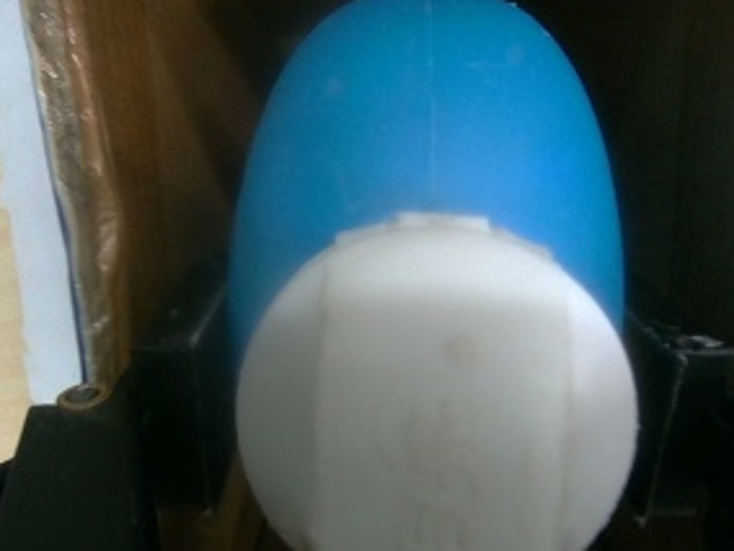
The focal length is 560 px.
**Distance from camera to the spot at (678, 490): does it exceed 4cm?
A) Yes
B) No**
A

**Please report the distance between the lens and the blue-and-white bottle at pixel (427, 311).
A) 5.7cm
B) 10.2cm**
A

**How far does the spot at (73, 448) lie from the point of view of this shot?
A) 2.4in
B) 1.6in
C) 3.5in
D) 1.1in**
A

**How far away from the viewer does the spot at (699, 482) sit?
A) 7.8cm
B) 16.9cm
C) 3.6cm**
A

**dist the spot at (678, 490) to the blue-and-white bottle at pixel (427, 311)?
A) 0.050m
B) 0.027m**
A

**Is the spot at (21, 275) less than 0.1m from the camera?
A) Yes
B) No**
B

